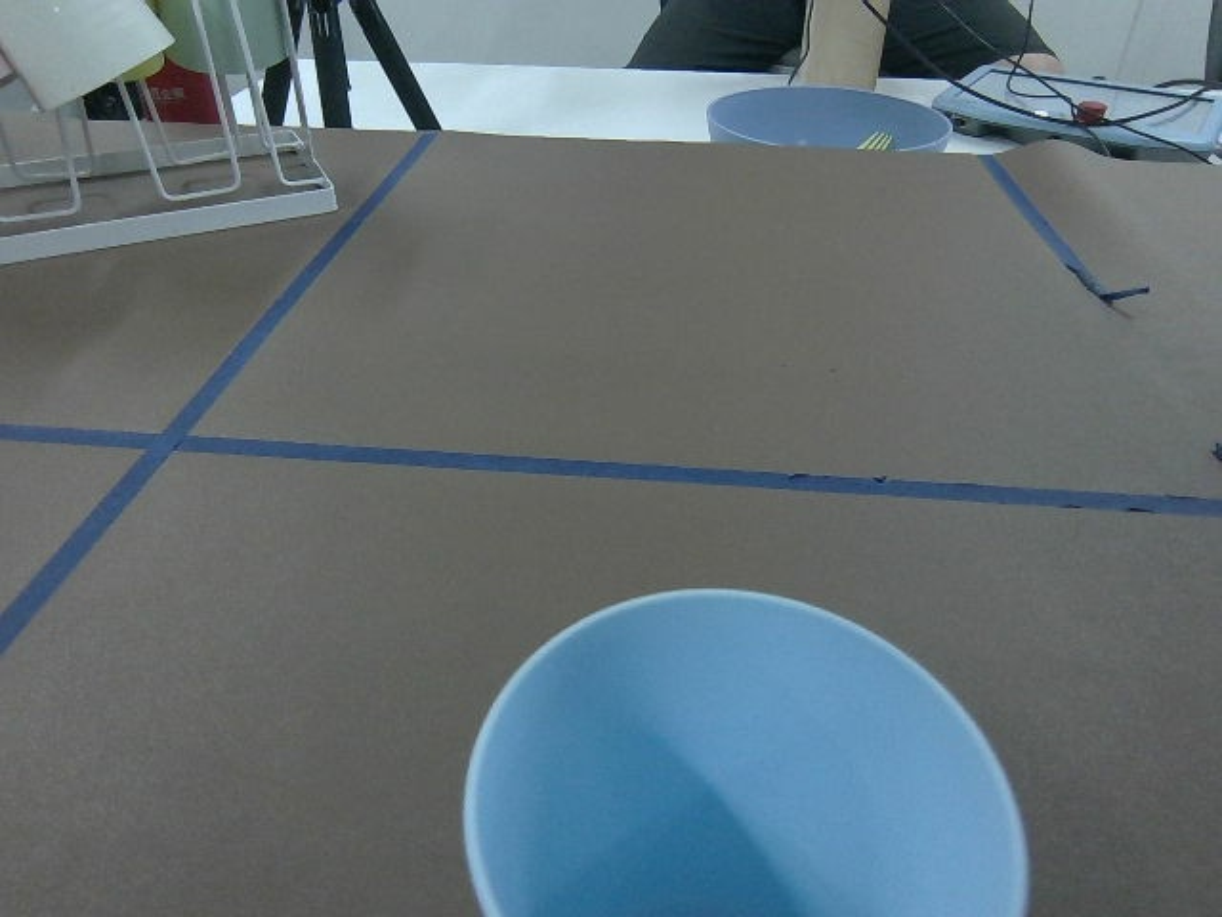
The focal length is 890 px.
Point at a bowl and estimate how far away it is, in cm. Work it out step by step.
Position in the image: (778, 115)
Edge pixels: (707, 112), (947, 121)
Size in pixels = sqrt((947 - 707)^2 + (121 - 112)^2) = 240 px
Physical size: about 19.7 cm
Distance = focal length * physical size / size in pixels = 890 * 19.7 / 240 = 73.1 cm
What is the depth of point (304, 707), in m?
0.243
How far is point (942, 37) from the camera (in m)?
1.320
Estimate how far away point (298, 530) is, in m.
0.301
